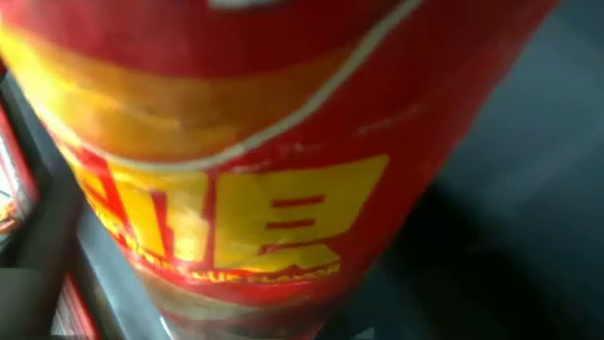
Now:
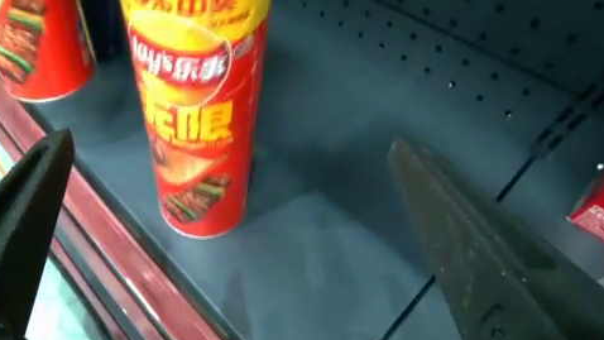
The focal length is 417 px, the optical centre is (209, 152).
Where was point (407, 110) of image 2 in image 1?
out of view
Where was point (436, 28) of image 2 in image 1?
out of view
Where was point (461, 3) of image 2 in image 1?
out of view
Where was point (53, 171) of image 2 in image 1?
on the gripper
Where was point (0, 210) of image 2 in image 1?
on the gripper
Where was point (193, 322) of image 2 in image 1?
out of view
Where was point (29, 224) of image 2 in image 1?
on the gripper
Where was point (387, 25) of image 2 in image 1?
out of view
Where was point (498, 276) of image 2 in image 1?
on the gripper
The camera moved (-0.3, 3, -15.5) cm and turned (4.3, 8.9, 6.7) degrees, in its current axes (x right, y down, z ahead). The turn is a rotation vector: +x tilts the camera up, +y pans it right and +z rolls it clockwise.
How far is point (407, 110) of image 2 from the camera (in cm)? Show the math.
In image 1: out of view, so can't triangulate
Estimated depth ≈ 39.0 cm
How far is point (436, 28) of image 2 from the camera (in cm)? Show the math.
In image 1: out of view, so can't triangulate
Estimated depth ≈ 36.1 cm
